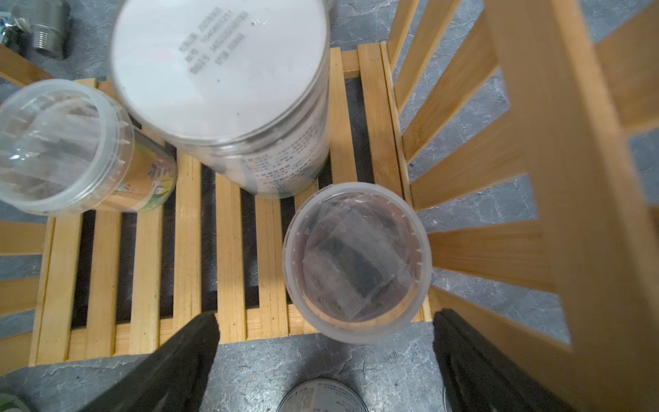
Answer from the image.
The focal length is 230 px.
I'm trying to aim at the white-lidded jar at (220, 69) — tell me the sideways and up/down shift. Give it in inches. A rough figure will do. Reply in plain English.
Needs 2 inches left and 4 inches up to point at the white-lidded jar at (220, 69).

